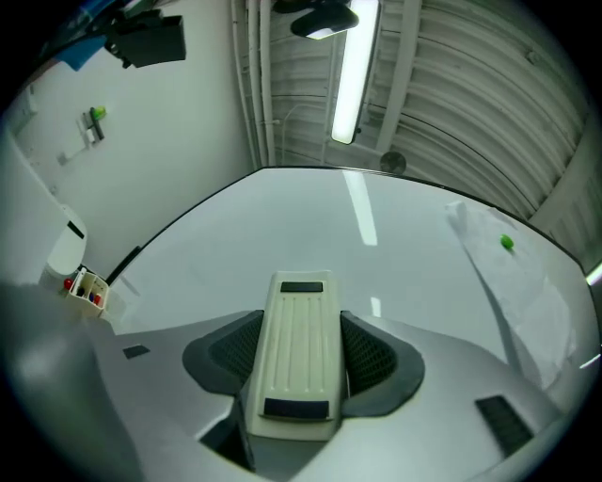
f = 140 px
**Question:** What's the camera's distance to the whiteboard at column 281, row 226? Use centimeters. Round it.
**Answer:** Roughly 22 cm from the viewpoint.

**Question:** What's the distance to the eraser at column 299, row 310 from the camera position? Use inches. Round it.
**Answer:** About 4 in from the camera.

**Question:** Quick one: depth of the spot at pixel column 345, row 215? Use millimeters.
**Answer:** Maybe 212 mm.

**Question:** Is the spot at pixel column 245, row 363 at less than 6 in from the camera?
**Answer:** Yep

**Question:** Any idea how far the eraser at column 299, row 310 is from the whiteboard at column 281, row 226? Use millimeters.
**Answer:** The distance is about 149 mm.

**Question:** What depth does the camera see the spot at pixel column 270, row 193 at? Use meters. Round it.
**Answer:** Approximately 0.33 m.

